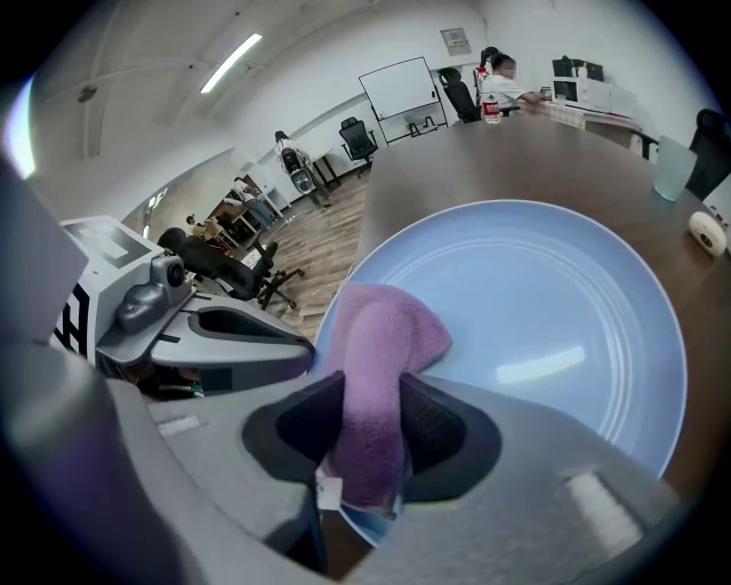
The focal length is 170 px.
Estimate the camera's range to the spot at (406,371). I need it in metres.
The camera is 0.098 m from the spot at (406,371).

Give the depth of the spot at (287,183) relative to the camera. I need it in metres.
3.675 m from the camera.

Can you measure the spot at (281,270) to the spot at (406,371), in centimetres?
Straight line: 233.9 cm.

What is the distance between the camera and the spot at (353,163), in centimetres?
Roughly 333.0 cm from the viewpoint.

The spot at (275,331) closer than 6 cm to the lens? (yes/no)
No

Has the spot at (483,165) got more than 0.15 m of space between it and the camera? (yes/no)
Yes

